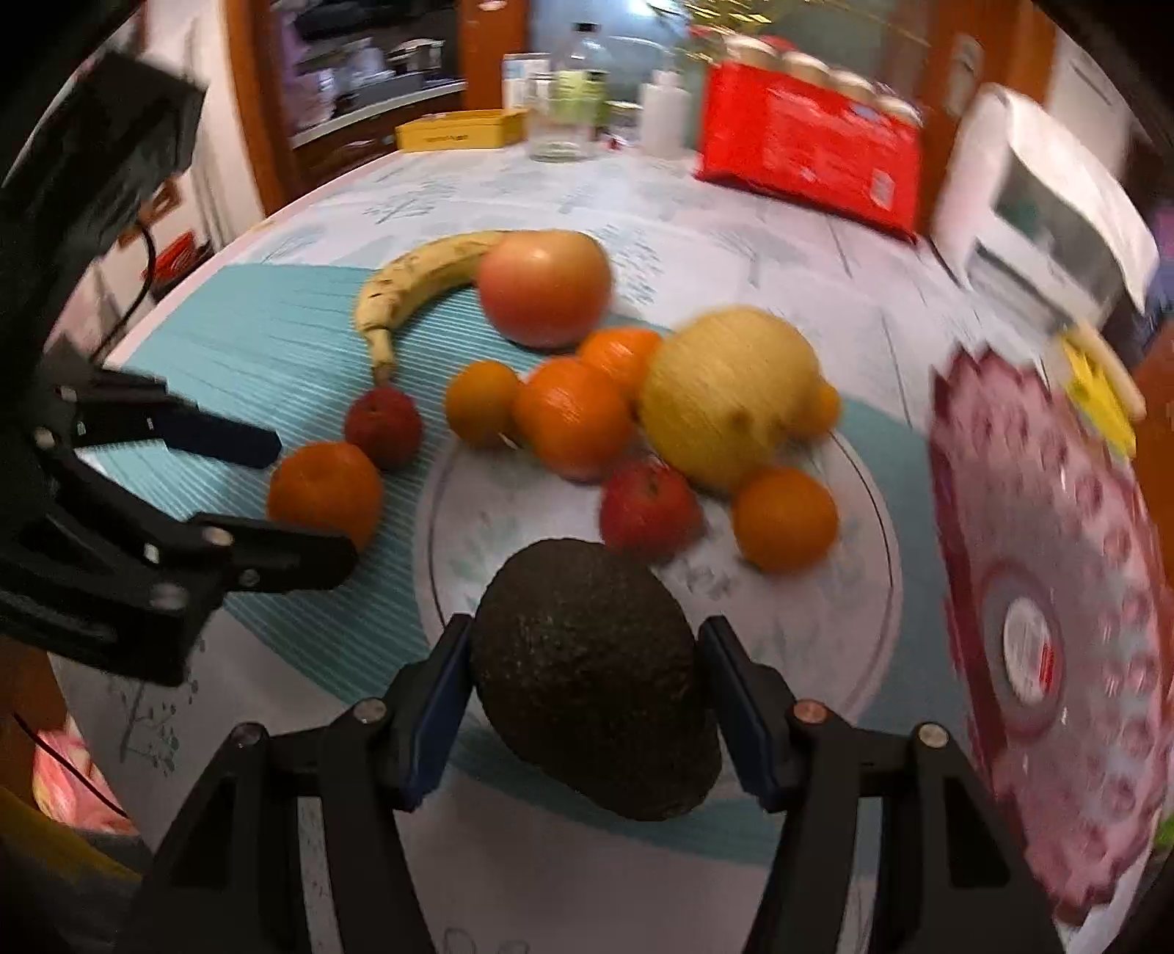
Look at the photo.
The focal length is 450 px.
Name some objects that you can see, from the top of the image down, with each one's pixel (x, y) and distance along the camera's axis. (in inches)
1. red apple: [550, 289]; 7.0 in
2. yellow banana: [391, 296]; 8.1 in
3. teal placemat: [276, 347]; 8.7 in
4. orange citrus fruit: [626, 355]; 6.7 in
5. yellow pomelo: [720, 395]; 5.0 in
6. orange citrus fruit: [480, 399]; 6.4 in
7. orange citrus fruit: [821, 413]; 6.9 in
8. orange citrus fruit: [573, 417]; 5.8 in
9. small red fruit: [384, 423]; 6.1 in
10. small red fruit: [649, 511]; 5.5 in
11. orange citrus fruit: [784, 519]; 5.4 in
12. white round plate: [832, 628]; 5.8 in

